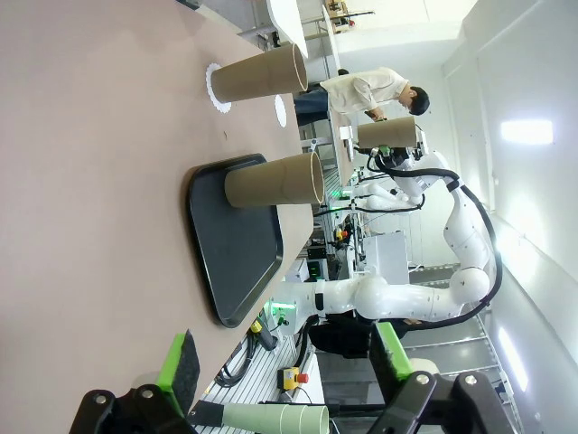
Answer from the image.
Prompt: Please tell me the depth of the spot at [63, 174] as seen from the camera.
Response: Approx. 0.25 m.

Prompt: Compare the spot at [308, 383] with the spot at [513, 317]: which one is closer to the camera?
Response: The spot at [308, 383].

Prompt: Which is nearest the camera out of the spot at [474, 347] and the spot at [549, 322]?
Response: The spot at [549, 322].

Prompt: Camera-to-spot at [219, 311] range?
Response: Approx. 0.49 m.

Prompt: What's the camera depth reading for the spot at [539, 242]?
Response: Approx. 2.62 m.

